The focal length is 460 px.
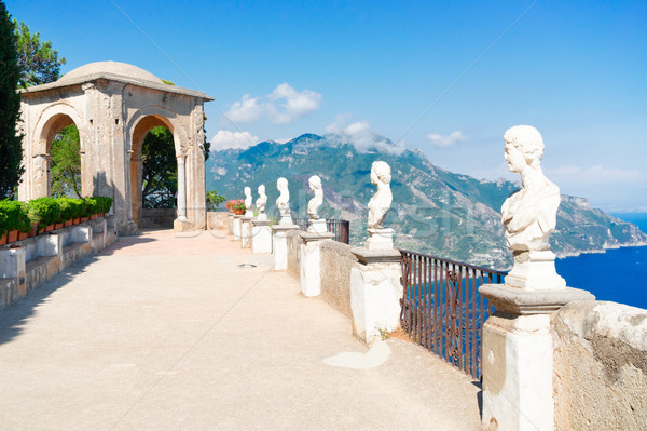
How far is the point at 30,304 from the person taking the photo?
25.4ft

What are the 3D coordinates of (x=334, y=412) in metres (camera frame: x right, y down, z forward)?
(0.09, 1.64, 3.86)

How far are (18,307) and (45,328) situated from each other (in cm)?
157

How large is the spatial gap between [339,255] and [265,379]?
10.4 feet

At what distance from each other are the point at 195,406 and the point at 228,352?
1487 mm

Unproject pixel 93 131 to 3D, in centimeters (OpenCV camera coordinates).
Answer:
(-983, -359, 1975)

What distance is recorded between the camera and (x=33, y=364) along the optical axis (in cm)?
495

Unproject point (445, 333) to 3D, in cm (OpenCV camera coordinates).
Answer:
(126, 121, 477)

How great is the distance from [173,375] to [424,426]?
2537mm

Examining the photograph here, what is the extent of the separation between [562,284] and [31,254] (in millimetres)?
9982

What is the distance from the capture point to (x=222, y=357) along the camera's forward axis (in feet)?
17.3

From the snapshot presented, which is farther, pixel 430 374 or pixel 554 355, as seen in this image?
pixel 430 374

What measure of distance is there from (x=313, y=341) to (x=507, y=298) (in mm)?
3359

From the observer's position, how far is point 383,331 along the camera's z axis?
5645 millimetres

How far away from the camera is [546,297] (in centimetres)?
295

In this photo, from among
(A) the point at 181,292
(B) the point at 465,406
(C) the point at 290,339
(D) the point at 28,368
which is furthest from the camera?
(A) the point at 181,292

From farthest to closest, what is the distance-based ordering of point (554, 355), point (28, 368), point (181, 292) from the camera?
point (181, 292), point (28, 368), point (554, 355)

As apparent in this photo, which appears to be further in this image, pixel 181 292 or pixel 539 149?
pixel 181 292

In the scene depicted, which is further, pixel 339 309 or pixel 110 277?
pixel 110 277

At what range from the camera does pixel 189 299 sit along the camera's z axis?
27.7ft

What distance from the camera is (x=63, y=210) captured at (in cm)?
1153

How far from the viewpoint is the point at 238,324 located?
266 inches

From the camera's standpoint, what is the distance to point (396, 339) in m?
5.51
